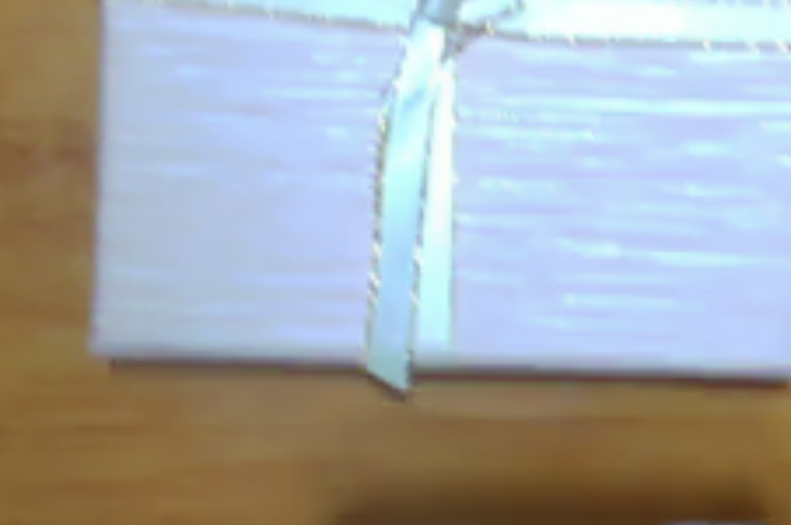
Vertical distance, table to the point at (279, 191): 33 millimeters
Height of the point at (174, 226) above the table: 33 millimeters
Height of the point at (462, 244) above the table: 32 millimeters
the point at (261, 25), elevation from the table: 33 millimeters
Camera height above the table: 357 millimeters
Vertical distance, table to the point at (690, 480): 0 millimeters
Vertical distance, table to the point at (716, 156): 32 millimeters
